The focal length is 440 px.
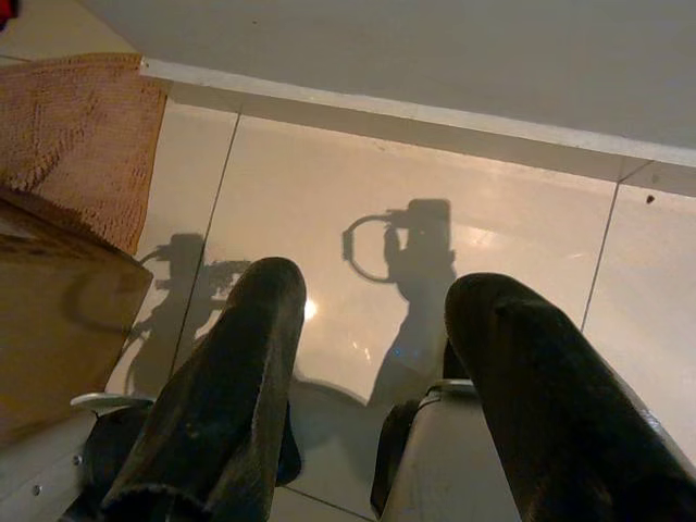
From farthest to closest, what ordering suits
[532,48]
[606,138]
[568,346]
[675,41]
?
[606,138] → [532,48] → [675,41] → [568,346]

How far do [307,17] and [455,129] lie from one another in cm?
22.9

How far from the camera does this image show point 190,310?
723mm

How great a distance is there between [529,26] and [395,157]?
0.316 m

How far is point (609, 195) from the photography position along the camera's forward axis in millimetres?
589

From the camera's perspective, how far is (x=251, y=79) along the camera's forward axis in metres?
0.596

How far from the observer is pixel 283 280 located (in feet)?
0.306

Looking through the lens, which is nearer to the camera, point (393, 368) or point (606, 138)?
point (606, 138)

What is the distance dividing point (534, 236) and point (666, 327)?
0.200 metres

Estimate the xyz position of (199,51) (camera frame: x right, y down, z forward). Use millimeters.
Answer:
(-184, -265, 566)

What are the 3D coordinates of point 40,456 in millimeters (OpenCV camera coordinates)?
(-197, 131, 288)

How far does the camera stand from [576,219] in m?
0.596

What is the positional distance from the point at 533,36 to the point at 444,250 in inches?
12.68

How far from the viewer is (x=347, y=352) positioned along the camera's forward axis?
2.161ft

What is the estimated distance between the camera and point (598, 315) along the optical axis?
22.88 inches

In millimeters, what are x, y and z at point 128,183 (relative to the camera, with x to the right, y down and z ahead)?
(-371, -128, 763)

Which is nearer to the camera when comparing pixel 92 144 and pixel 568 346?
pixel 568 346

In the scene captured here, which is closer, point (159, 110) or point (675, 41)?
point (675, 41)

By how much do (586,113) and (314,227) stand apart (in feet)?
1.275

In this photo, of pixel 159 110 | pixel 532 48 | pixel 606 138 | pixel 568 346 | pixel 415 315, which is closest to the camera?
pixel 568 346

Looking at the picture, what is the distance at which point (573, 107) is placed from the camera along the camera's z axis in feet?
1.496

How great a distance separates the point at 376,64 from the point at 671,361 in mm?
525

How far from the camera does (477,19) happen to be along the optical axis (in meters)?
0.360
